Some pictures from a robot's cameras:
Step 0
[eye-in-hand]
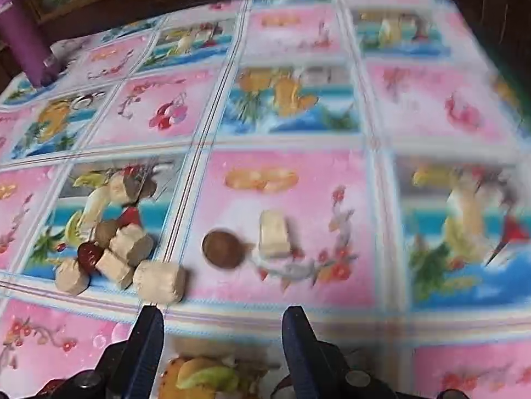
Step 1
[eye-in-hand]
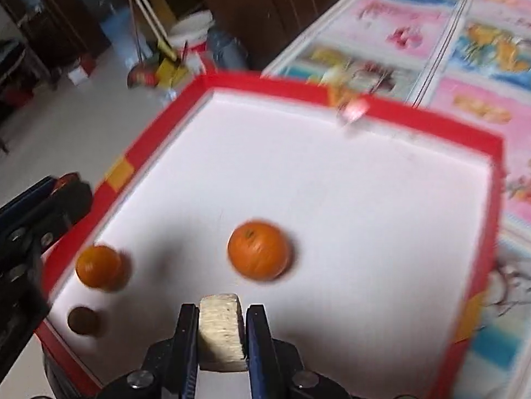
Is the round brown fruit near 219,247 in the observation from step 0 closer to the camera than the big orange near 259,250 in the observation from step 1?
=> No
